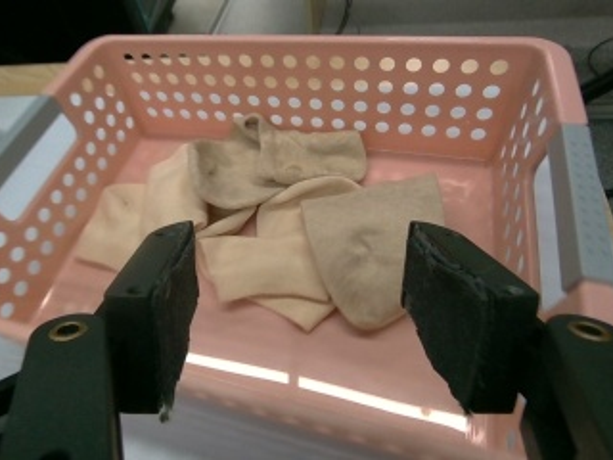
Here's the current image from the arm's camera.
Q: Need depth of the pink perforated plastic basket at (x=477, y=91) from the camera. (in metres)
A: The pink perforated plastic basket at (x=477, y=91) sits about 0.252m away.
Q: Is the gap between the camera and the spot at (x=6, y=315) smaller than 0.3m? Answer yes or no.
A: yes
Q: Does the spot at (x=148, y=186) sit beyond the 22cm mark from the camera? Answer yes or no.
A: yes
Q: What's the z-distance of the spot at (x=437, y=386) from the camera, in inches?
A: Somewhere near 8.2in.
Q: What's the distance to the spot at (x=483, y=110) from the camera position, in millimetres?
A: About 261mm.
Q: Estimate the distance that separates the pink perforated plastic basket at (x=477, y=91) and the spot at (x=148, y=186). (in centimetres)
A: I'd say 21.6cm.
